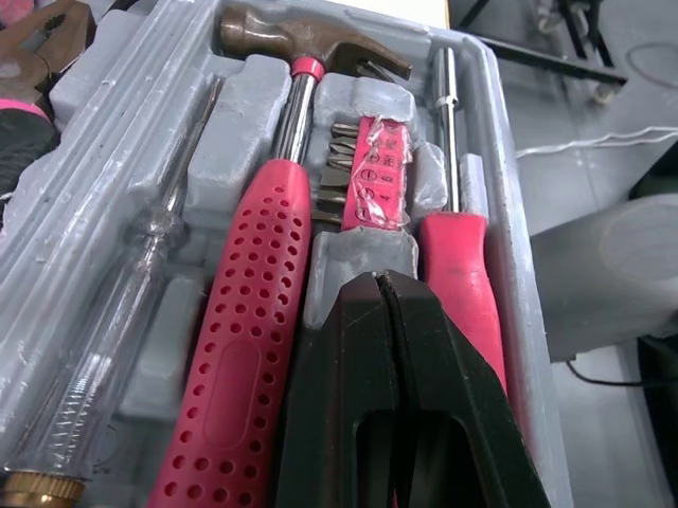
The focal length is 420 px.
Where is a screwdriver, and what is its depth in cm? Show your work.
Pixel: (452, 233)
Edge pixels: (421, 225), (483, 217)
Size in pixels = sqrt((483 - 421)^2 + (225 - 217)^2) = 63 px
Actual size ≈ 1.9 cm
Distance = focal length * actual size / size in pixels = 420 * 1.9 / 63 = 12.7 cm
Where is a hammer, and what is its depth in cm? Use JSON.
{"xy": [219, 452], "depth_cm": 8.2}
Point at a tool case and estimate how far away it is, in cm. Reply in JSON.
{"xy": [125, 105], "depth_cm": 12.0}
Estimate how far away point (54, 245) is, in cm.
9.9
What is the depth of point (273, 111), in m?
0.135
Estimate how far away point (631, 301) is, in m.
0.261
